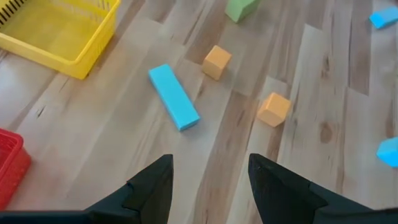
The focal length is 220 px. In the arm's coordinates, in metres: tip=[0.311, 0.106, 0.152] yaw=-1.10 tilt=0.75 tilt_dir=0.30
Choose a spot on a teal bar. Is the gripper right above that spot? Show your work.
Teal bar: at (173, 96)
Going straight down, the gripper lands at: (179, 196)
Offset right in the picture ≈ -0.013 m
Offset up in the picture ≈ 0.122 m
Picture right, in the arm's axes = (cos(yaw), sin(yaw)) = (cos(-1.10), sin(-1.10)) = (0.454, -0.891)
Picture up, in the arm's axes = (-sin(yaw), cos(yaw)) = (0.891, 0.454)
Move = offset right * picture right + offset up * picture up = -0.013 * (0.454, -0.891) + 0.122 * (0.891, 0.454) = (0.103, 0.067) m
Goal = tip + move = (0.311, 0.106) + (0.103, 0.067) = (0.414, 0.173) m
Distance to move = sqrt(0.103^2 + 0.067^2) = 0.123 m
Lined up (within 0.02 m)? 0.123 >= 0.02, so no
